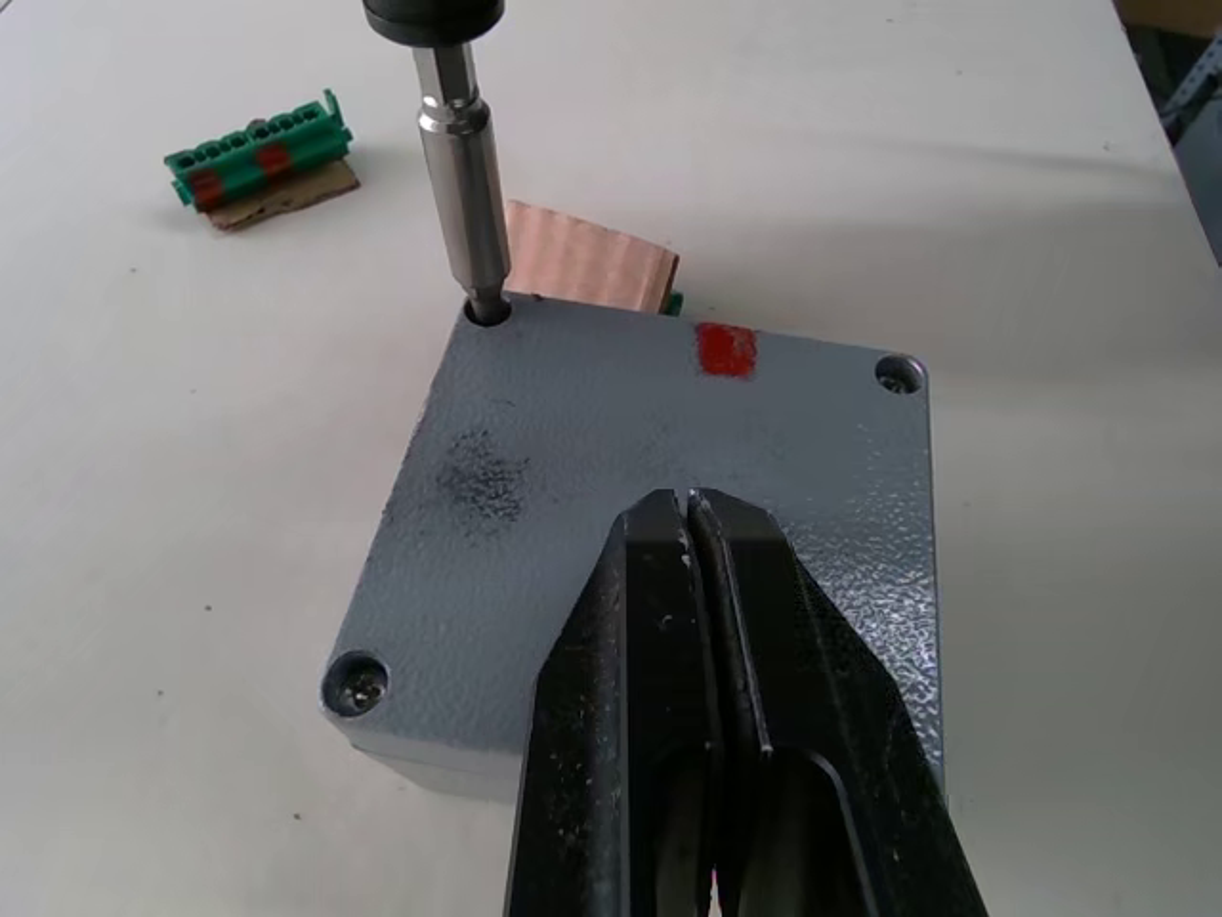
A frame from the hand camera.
how long is the small green block actually, not in the image
Tell me briefly.
Answer:
Approximately 0.049 m.
The small green block and the lid: which of them is farther from the lens? Tell me briefly.
Answer:
My answer is the small green block.
